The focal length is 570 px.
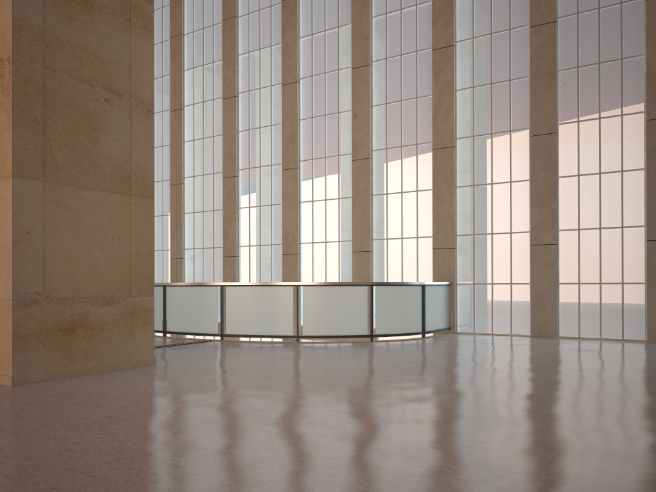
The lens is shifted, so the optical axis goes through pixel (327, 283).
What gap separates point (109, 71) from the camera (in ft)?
36.7

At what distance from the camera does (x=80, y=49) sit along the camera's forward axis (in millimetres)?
10650

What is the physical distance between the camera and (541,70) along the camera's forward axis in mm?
18034

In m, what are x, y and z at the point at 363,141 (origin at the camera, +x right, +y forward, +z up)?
(1.34, 21.41, 5.36)

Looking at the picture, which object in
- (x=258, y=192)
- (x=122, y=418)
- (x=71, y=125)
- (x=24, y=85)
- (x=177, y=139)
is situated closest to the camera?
(x=122, y=418)

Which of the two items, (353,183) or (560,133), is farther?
(353,183)

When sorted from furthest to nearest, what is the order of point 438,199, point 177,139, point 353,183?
point 177,139
point 353,183
point 438,199

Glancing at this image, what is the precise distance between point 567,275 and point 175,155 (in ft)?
59.6

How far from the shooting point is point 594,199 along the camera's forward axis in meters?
17.3

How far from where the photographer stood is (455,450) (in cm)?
574

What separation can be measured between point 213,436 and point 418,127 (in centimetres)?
1650

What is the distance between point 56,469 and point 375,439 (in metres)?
3.14

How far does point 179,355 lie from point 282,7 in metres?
16.5

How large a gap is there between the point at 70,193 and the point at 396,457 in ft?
26.5

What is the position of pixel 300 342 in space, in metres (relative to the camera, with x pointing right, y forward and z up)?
(-0.79, 16.42, -1.72)

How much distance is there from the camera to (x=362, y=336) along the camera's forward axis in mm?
16645

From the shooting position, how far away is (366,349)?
1477 cm

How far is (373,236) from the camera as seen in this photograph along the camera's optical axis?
21.3 meters

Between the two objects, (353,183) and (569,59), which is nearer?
(569,59)

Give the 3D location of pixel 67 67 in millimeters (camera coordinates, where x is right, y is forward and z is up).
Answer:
(-4790, 10428, 3965)

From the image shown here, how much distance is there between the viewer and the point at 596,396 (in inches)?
333

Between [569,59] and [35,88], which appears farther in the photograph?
[569,59]

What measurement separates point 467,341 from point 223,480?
12.8 meters
